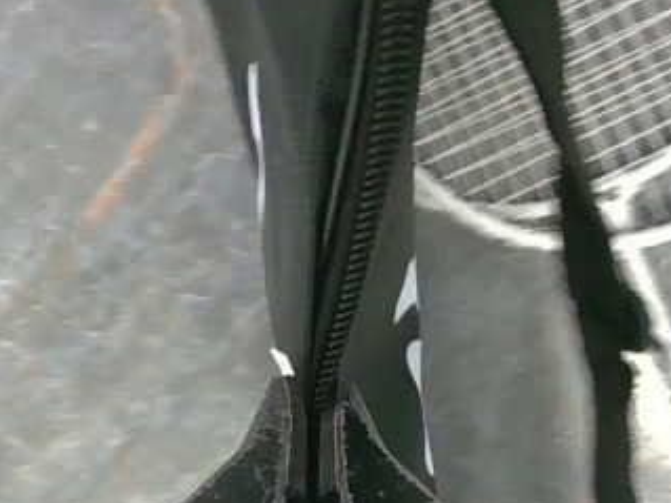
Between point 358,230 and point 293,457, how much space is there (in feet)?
0.108

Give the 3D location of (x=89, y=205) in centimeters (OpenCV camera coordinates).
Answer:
(-11.2, -2.1, 37.4)

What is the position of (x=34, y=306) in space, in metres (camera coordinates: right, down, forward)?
(-0.141, 0.026, 0.383)

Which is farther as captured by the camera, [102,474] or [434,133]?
[102,474]

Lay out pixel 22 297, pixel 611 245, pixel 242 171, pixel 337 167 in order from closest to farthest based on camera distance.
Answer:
pixel 337 167, pixel 611 245, pixel 242 171, pixel 22 297

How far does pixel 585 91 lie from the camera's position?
1.061 feet

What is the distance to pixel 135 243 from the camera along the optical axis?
0.370m

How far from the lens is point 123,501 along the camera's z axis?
380 mm

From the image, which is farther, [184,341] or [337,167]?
[184,341]

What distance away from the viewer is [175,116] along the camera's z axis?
1.188 feet

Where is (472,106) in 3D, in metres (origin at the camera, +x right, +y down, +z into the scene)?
(0.055, -0.058, 0.334)

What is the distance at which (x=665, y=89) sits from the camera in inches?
12.46

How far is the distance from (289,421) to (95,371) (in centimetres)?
28.3

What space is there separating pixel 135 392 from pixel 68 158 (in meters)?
0.111

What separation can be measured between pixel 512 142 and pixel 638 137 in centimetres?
4.8

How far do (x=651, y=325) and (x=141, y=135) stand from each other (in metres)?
0.229

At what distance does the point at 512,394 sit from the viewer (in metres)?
0.338

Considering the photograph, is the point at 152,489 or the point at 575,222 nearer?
the point at 575,222

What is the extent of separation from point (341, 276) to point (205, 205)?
0.821 feet

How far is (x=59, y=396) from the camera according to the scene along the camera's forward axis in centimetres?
38.3

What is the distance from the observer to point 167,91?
0.362 m

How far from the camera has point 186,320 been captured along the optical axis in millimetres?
367

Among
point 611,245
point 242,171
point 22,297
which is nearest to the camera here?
point 611,245
